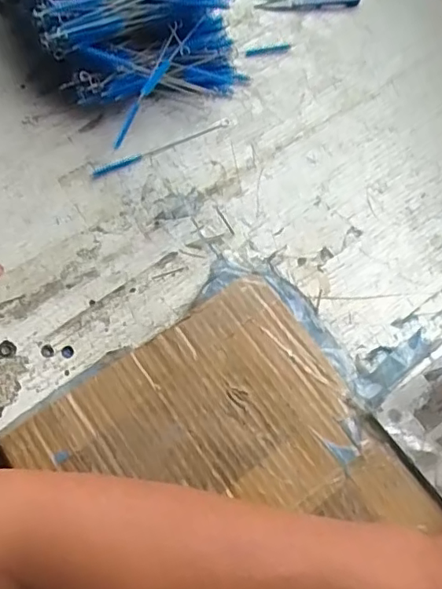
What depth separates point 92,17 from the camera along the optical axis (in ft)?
1.412

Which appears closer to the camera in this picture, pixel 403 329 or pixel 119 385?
pixel 119 385

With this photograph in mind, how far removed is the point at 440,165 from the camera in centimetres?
49.9

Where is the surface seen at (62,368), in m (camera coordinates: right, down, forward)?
(-0.113, 0.053, 0.396)

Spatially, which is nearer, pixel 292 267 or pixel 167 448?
pixel 167 448

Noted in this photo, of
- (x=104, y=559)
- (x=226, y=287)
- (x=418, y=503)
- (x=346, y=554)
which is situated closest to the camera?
(x=104, y=559)

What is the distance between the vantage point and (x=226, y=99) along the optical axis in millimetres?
499

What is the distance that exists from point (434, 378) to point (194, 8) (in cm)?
34.5

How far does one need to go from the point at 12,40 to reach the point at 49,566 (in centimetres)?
44.2

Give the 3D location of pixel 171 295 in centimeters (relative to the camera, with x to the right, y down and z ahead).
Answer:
(-3.8, 0.1, 42.4)

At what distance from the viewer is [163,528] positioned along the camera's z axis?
11.82 inches

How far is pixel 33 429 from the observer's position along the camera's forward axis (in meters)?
0.374

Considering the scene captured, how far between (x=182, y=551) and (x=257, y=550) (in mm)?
42

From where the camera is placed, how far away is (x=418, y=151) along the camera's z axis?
0.503 m

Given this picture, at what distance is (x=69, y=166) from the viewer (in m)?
0.459

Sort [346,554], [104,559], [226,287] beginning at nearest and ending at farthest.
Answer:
1. [104,559]
2. [346,554]
3. [226,287]

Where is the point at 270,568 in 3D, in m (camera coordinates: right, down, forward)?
(0.027, 0.147, 0.303)

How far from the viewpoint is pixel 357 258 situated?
0.453 meters

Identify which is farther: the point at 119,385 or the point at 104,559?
the point at 119,385

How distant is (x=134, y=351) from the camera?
40.3 cm

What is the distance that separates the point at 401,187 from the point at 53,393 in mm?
329

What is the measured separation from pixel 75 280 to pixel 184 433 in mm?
141

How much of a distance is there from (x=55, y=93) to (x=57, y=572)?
1.179 feet
